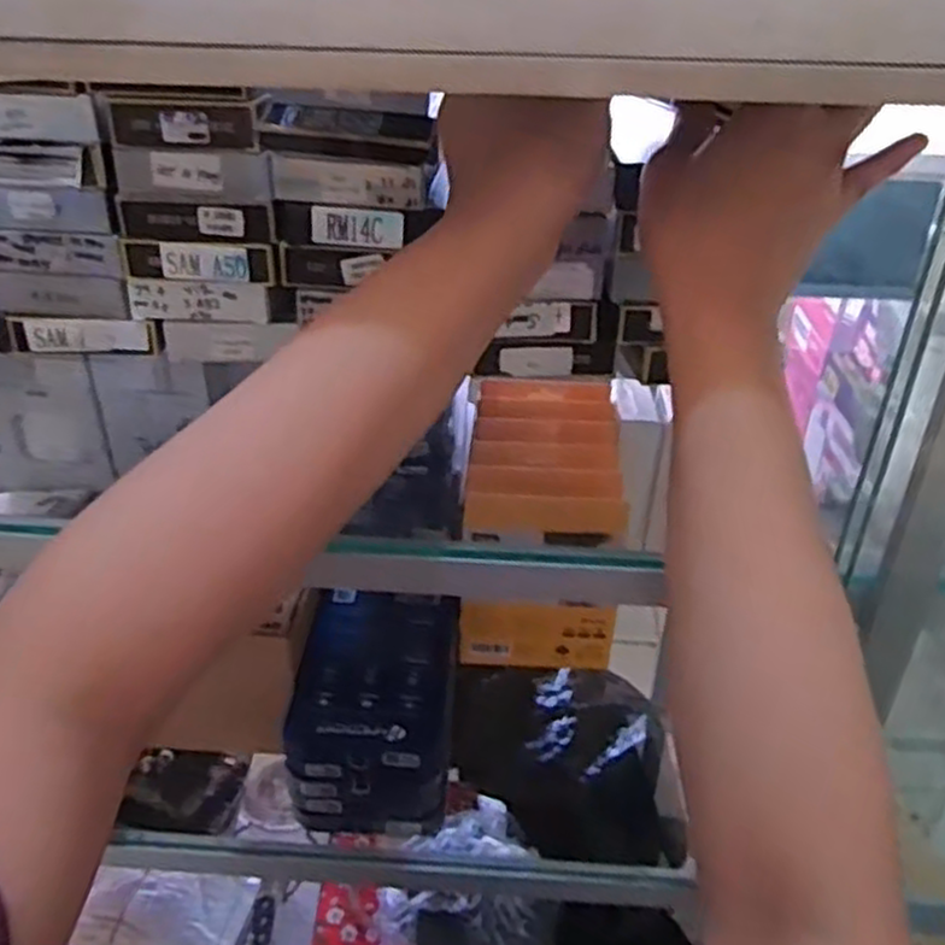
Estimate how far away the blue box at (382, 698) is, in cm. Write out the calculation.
Edge pixels: (371, 592), (371, 833)
Actual size ≈ 14.7 cm
Size in the image = 833 - 592 = 241 px
Focal length ≈ 860 px
Distance from the camera = focal length · actual size / size in the image = 860 · 14.7 / 241 = 52.5 cm
